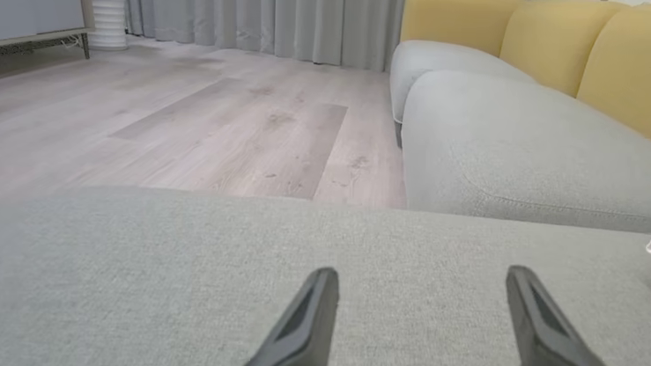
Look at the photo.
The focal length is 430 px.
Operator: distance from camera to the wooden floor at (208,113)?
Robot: About 201.2 cm.
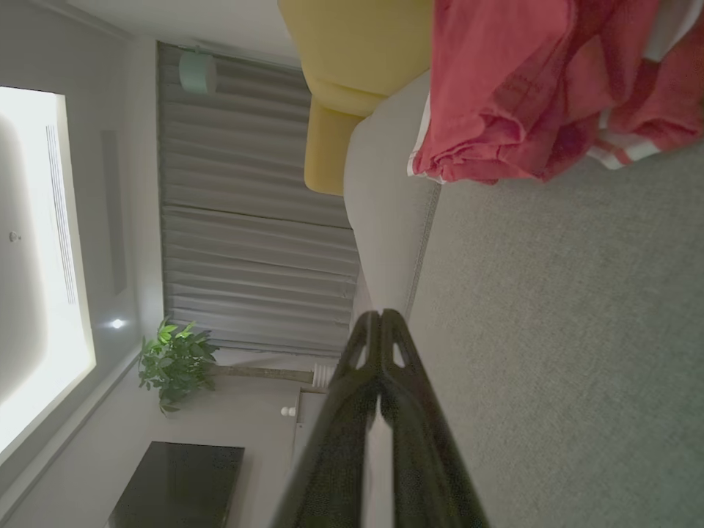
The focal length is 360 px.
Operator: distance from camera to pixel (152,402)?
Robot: About 324.5 cm.
